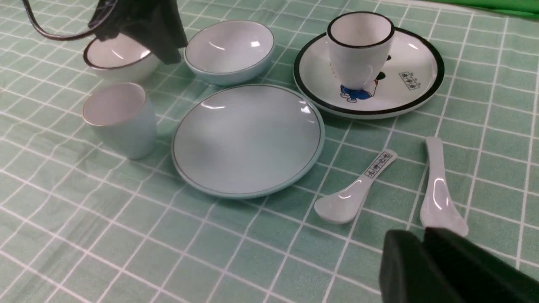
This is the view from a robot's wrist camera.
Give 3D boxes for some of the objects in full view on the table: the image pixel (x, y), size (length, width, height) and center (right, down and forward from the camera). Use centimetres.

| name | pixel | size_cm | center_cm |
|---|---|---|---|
| white spoon | [342, 207] | [11.9, 3.2, 2.5] | [9.8, 3.7, 39.3] |

